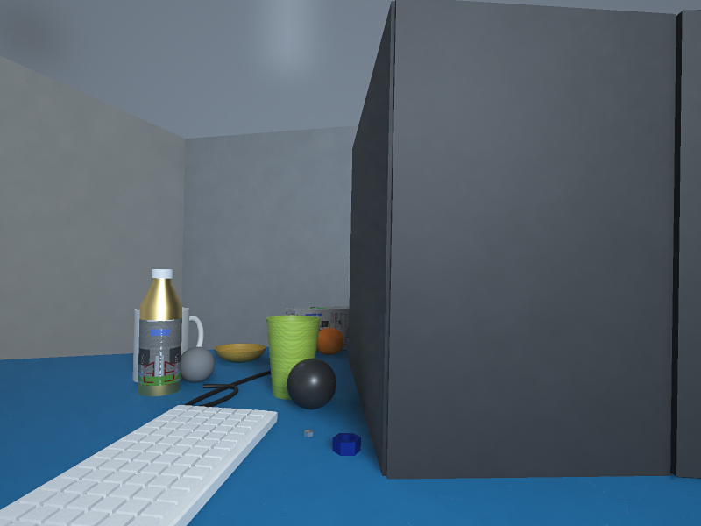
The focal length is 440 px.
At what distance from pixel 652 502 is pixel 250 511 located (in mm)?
330

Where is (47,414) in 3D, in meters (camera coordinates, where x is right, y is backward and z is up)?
(-0.378, -0.546, -0.189)

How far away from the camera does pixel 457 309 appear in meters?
0.401

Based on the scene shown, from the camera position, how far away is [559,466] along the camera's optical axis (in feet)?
1.333

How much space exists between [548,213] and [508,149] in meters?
0.070

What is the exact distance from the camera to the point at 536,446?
0.405 m

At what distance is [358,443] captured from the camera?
0.451 m

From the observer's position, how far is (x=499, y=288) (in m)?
0.404

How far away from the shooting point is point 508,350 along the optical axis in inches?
15.90

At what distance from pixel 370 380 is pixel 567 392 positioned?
0.207 metres

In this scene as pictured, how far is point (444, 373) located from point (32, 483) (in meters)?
0.370

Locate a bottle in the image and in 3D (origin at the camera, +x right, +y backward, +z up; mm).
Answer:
(159, 337), at (-275, -631, -108)

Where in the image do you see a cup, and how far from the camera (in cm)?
(289,346), 61.9 cm

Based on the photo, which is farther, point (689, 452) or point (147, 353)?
point (147, 353)

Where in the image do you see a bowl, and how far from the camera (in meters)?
[239,348], 0.919 meters

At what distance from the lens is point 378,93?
0.484 m

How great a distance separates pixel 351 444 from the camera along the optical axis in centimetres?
44.3

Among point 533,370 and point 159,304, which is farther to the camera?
point 159,304

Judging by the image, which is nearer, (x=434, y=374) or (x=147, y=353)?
(x=434, y=374)

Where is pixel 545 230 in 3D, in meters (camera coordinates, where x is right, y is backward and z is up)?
(0.182, -0.407, 0.031)

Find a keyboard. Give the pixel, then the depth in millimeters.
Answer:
(148, 472), 364 millimeters
